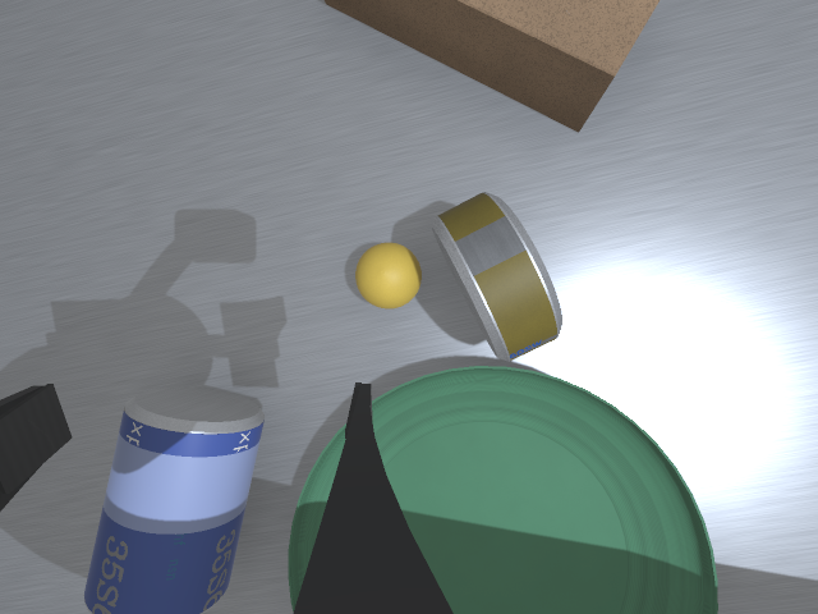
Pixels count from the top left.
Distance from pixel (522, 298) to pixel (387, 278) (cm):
8
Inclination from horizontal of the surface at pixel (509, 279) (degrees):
7
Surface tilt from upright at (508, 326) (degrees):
55
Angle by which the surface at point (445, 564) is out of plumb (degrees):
90
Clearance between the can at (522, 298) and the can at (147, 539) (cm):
14
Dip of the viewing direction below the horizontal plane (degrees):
83
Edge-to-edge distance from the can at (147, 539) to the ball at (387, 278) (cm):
9
